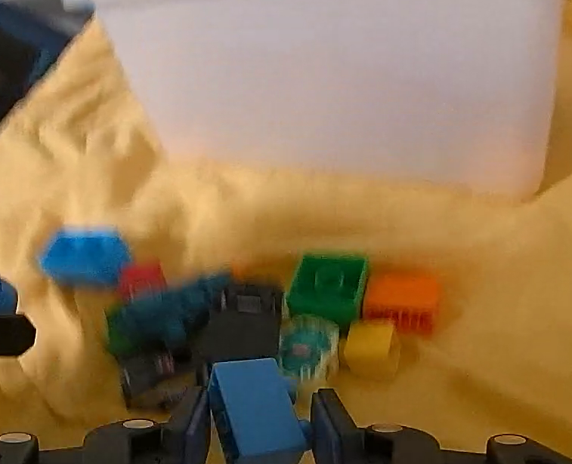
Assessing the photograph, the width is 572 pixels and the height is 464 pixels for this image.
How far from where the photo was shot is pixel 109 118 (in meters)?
0.439

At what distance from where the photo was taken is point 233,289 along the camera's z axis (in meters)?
0.249

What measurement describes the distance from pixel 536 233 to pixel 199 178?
0.200 meters

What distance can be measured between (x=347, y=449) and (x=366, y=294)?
0.145 metres

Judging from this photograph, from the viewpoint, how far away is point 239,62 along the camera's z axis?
0.284m

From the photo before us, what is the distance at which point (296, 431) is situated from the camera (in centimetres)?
12.5

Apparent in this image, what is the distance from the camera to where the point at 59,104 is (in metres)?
0.451

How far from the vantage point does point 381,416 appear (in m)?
0.212

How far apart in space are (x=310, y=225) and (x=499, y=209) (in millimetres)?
100

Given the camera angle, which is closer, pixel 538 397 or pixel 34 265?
pixel 538 397

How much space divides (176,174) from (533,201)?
216 millimetres

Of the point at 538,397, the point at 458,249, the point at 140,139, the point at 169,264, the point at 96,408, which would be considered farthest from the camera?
the point at 140,139

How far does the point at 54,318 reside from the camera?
0.931ft

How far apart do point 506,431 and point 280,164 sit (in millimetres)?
201

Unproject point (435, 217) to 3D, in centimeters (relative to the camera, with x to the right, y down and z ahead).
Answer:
(7.7, -0.8, 28.4)

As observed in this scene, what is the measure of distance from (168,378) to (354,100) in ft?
0.525

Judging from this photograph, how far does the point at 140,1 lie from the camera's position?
27.2cm

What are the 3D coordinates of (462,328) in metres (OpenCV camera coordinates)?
(0.076, 0.041, 0.232)

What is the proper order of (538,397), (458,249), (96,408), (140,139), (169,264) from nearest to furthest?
(538,397)
(96,408)
(458,249)
(169,264)
(140,139)

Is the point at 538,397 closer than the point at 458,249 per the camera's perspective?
Yes

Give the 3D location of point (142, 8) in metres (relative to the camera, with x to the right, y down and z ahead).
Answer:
(-0.075, -0.120, 0.276)

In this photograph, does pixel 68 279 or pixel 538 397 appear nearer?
pixel 538 397

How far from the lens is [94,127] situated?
0.433m
